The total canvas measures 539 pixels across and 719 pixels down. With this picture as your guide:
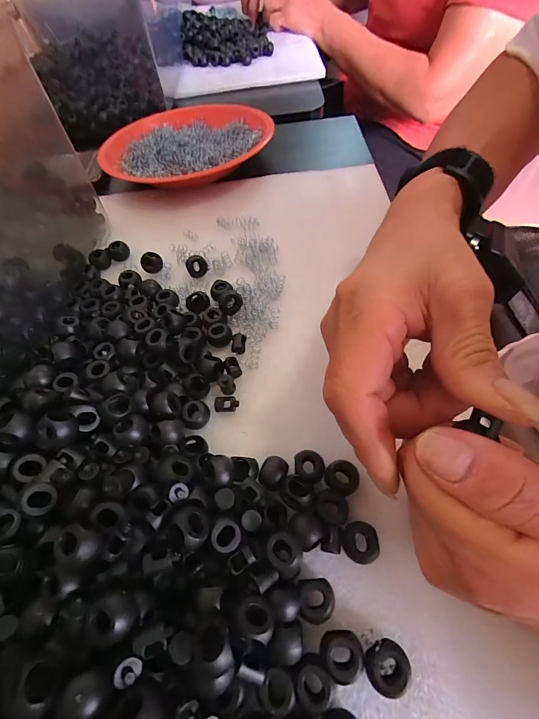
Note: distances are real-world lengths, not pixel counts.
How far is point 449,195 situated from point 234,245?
174 mm

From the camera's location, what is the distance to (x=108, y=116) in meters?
0.444

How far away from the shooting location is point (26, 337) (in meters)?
0.225

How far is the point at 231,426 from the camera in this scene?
20.1 centimetres

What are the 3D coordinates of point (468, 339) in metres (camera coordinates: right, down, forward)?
(0.074, -0.008, 0.120)

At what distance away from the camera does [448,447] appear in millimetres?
105

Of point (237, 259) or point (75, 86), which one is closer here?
point (237, 259)

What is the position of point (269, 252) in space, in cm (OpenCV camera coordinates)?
(0.0, -9.2, 27.9)

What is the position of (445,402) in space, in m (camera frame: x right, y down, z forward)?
(0.072, 0.017, 0.132)

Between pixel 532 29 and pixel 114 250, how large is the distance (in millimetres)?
354

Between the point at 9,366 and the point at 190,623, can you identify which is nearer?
the point at 190,623

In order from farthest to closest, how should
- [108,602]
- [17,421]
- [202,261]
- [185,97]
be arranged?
[185,97], [202,261], [17,421], [108,602]

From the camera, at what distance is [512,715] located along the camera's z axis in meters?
0.129

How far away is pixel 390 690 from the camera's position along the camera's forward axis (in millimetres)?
127

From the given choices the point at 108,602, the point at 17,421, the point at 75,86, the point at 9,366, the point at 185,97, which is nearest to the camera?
the point at 108,602

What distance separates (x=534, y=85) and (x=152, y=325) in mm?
305

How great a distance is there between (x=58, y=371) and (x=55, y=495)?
77 mm

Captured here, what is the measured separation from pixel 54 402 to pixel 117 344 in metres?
0.051

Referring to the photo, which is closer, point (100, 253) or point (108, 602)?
point (108, 602)

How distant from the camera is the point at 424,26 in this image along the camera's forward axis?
578 mm

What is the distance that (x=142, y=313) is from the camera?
23.3cm

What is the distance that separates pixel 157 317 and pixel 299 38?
706 mm

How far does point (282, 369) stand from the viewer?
0.221m
